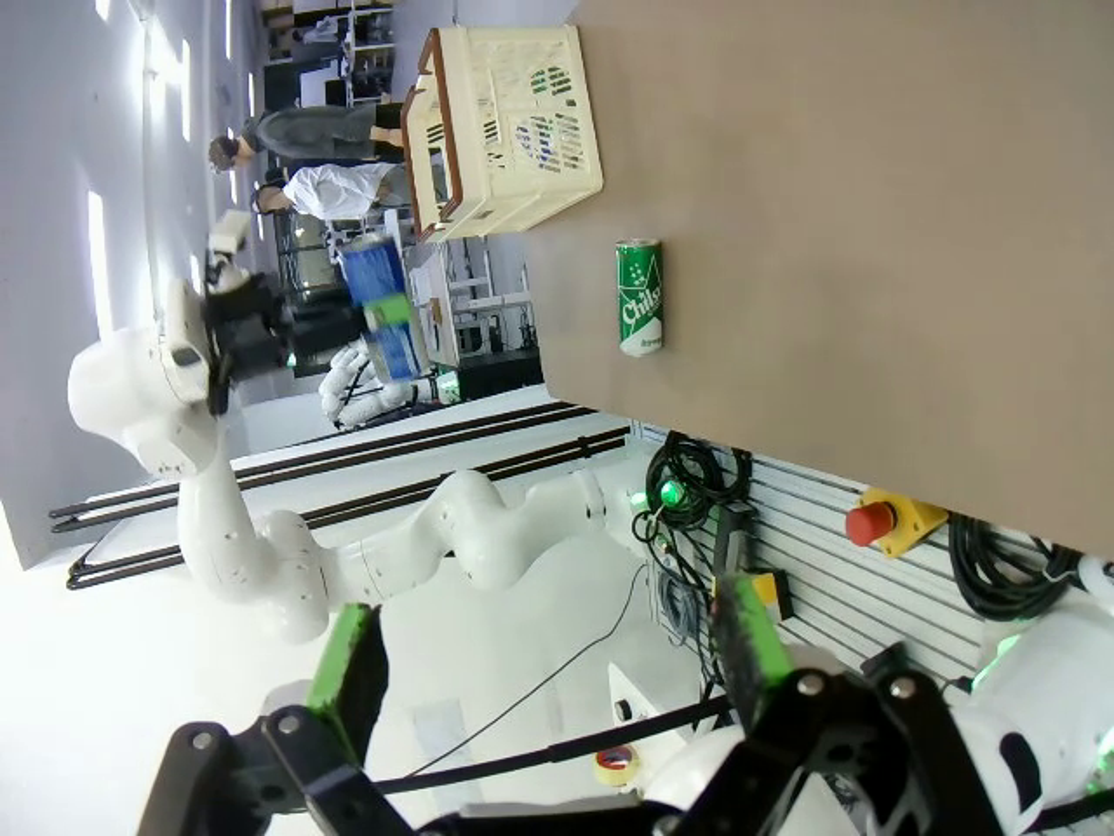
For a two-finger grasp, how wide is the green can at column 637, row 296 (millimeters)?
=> 53
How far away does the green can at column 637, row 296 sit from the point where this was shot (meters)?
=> 0.711
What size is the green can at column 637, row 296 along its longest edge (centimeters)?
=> 13.4
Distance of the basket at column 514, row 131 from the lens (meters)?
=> 0.747
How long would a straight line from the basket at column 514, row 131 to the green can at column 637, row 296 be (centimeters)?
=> 27.7
